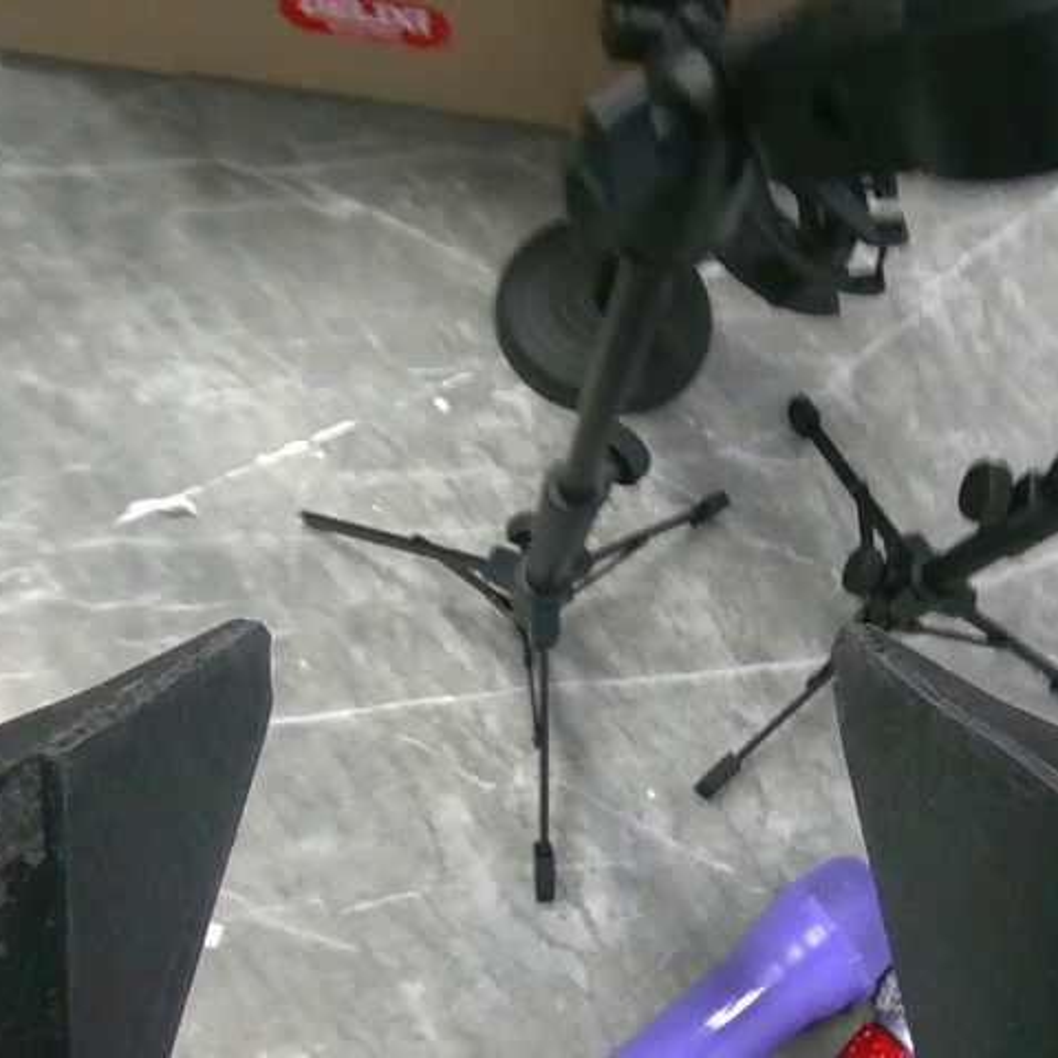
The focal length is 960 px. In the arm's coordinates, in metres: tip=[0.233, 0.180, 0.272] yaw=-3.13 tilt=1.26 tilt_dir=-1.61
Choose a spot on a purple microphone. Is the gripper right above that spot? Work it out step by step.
Purple microphone: at (803, 968)
Where the gripper would land: (471, 809)
Offset right in the image ≈ 0.122 m
Offset up in the image ≈ -0.059 m
Image right, in the arm's axes = (cos(yaw), sin(yaw)) = (cos(-3.13), sin(-3.13)) = (-1.000, -0.012)
Image up, in the arm's axes = (-sin(yaw), cos(yaw)) = (0.012, -1.000)
Move = offset right × image right + offset up × image up = 0.122 × (-1.000, -0.012) + (-0.059) × (0.012, -1.000) = (-0.123, 0.058) m
New position = tip + move = (0.233, 0.180) + (-0.123, 0.058) = (0.110, 0.238) m
Distance to move = √((-0.123)² + 0.058²) = 0.136 m
Lined up (within 0.02 m)? 0.136 ≥ 0.02, so no
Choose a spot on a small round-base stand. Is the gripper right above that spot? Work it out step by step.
Small round-base stand: at (556, 276)
Where the gripper would land: (471, 809)
Offset right in the image ≈ 0.030 m
Offset up in the image ≈ 0.252 m
Image right, in the arm's axes = (cos(yaw), sin(yaw)) = (cos(-3.13), sin(-3.13)) = (-1.000, -0.012)
Image up, in the arm's axes = (-sin(yaw), cos(yaw)) = (0.012, -1.000)
Move = offset right × image right + offset up × image up = 0.030 × (-1.000, -0.012) + 0.252 × (0.012, -1.000) = (-0.027, -0.252) m
New position = tip + move = (0.233, 0.180) + (-0.027, -0.252) = (0.206, -0.072) m
Distance to move = √((-0.027)² + (-0.252)²) = 0.253 m
Lined up (within 0.02 m)? 0.253 ≥ 0.02, so no
